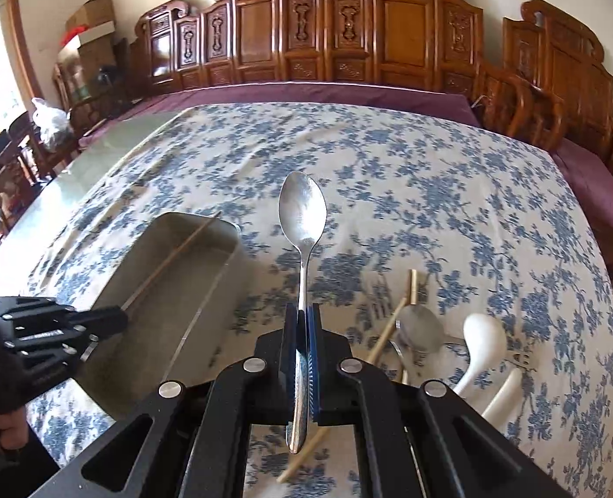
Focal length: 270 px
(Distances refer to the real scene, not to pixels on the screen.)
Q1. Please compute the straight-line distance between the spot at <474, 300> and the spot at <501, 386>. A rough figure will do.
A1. Estimated: 4 inches.

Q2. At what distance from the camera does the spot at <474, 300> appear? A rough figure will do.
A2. About 9 inches.

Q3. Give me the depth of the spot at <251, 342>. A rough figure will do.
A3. 9 inches, roughly.

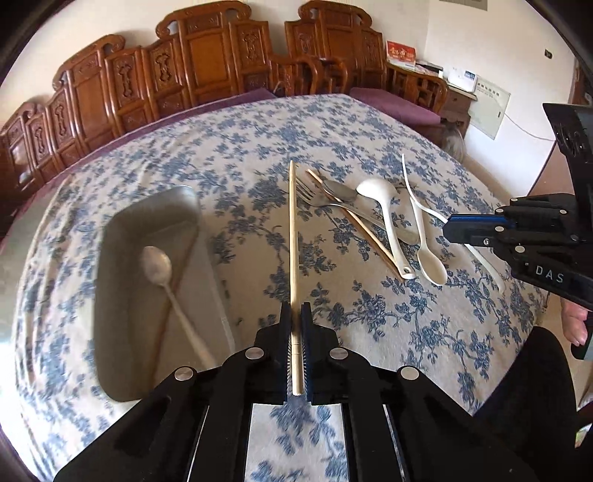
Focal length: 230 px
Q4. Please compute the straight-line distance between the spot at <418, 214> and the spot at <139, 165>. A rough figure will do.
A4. Estimated: 21 inches.

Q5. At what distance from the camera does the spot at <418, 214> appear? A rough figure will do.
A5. About 11 inches.

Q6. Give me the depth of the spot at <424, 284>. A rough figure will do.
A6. 8 inches, roughly.

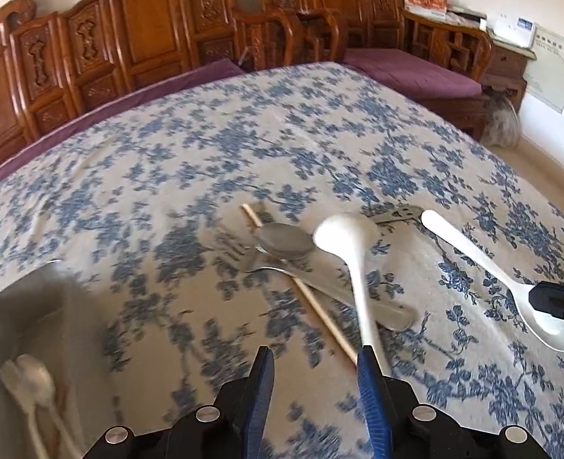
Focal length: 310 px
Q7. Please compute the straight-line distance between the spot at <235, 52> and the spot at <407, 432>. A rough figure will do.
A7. Estimated: 52 inches.

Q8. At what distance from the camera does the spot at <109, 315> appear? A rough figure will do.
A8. About 9 inches.

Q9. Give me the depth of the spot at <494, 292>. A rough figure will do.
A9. 8 inches, roughly.

